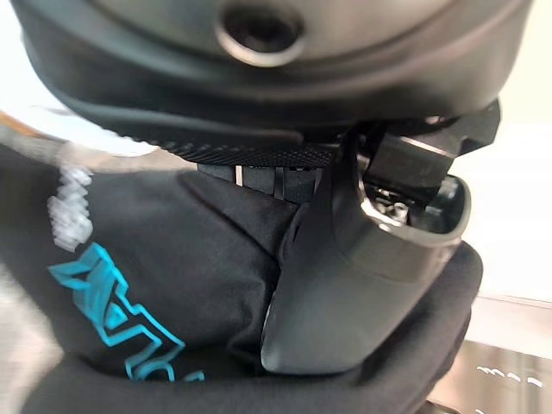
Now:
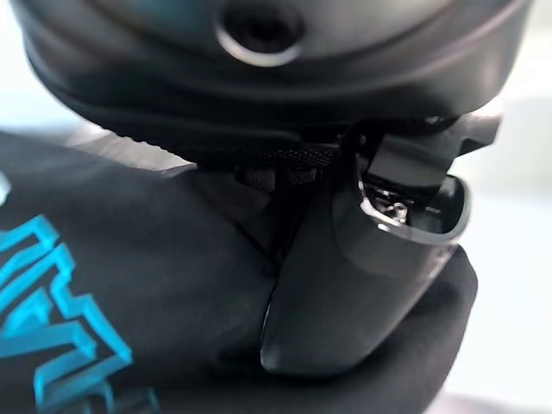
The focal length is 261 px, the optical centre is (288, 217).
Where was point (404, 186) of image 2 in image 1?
on the gripper
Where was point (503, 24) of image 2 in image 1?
on the gripper
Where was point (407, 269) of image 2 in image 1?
on the gripper
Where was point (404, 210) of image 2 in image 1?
on the gripper
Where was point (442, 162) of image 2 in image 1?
on the gripper
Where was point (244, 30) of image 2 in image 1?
on the gripper
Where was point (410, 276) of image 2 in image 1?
on the gripper
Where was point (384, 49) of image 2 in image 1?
on the gripper
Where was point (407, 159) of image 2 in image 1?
on the gripper
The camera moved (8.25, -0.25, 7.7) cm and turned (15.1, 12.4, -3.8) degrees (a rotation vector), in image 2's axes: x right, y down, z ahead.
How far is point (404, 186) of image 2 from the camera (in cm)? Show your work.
Match in image 1: it moves with the camera, so can't triangulate
Depth by eye: about 6.7 cm
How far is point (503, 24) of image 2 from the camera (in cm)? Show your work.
Match in image 1: it moves with the camera, so can't triangulate
Depth by eye: about 4.1 cm
